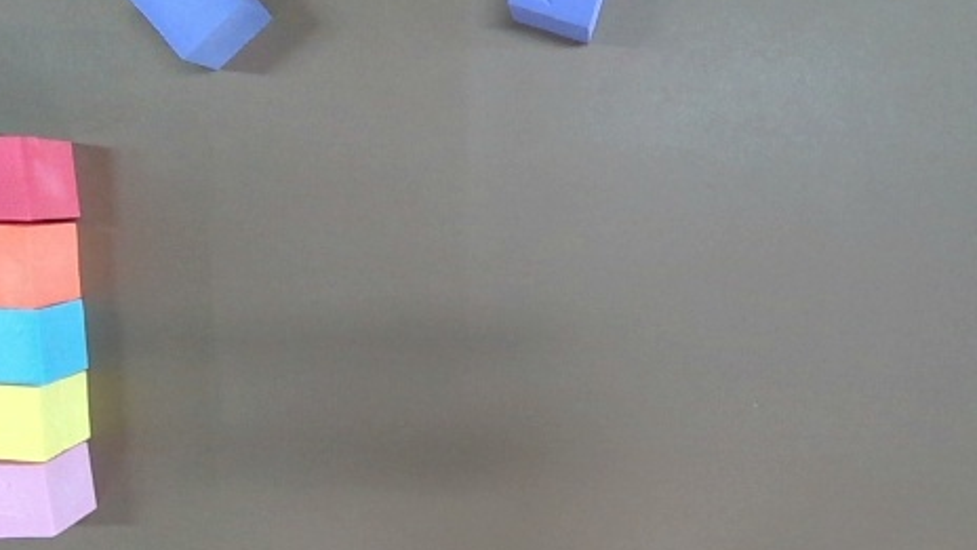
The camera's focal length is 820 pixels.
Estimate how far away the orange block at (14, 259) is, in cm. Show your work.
Real span ≈ 6.1 cm
Endpoints: (14, 224), (14, 306)
Span in pixels = 306 − 224 = 82 px
Distance from the camera = focal length × real span / span in pixels = 820 × 6.1 / 82 = 61.0 cm
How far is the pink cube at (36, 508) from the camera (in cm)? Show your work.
Real span ≈ 6.0 cm
Endpoints: (29, 463), (41, 536)
Span in pixels = √((41 − 29)² + (536 − 463)²) = 74 px
Distance from the camera = focal length × real span / span in pixels = 820 × 6.0 / 74 = 66.5 cm
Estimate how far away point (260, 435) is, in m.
0.690
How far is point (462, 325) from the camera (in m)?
0.667
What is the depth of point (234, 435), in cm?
69.0
